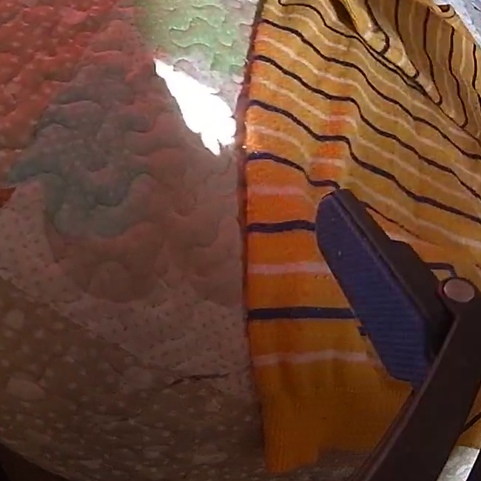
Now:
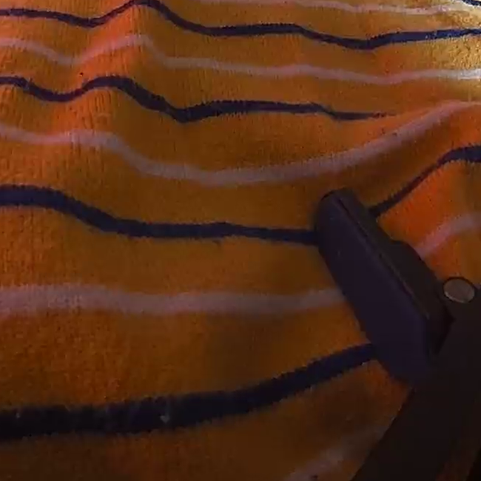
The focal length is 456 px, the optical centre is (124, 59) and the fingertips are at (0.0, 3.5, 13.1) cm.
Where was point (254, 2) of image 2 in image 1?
[379, 152]
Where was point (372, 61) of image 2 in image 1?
[415, 208]
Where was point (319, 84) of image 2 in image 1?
[393, 213]
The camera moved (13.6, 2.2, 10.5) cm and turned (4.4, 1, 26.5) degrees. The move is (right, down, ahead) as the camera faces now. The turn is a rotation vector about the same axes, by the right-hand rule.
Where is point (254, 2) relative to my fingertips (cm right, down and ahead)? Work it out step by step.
Same point in image 1: (379, 152)
Lens distortion: too large to triangulate
Estimated depth ≈ 16.9 cm
Right of the camera ≈ 5.0 cm
Down from the camera ≈ -2.2 cm
Offset = (right, down, depth) − fingertips = (5.0, -2.2, 16.9) − (0.0, 3.5, 13.1) = (5.0, -5.7, 3.8) cm
Between the fingers? no
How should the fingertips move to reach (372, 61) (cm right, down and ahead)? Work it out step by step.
Same point in image 1: (415, 208)
Lens distortion: too large to triangulate
Estimated depth ≈ 14.8 cm
Right of the camera ≈ 9.0 cm
Down from the camera ≈ 0.1 cm
Offset = (right, down, depth) − fingertips = (9.0, 0.1, 14.8) − (0.0, 3.5, 13.1) = (9.0, -3.4, 1.7) cm
Between the fingers? no
